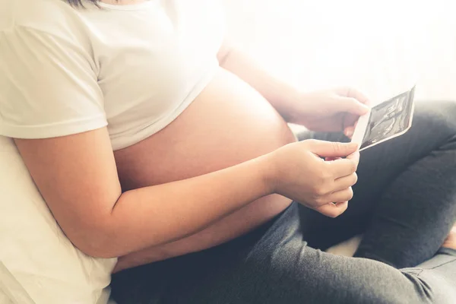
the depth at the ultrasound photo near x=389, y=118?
76.8 cm

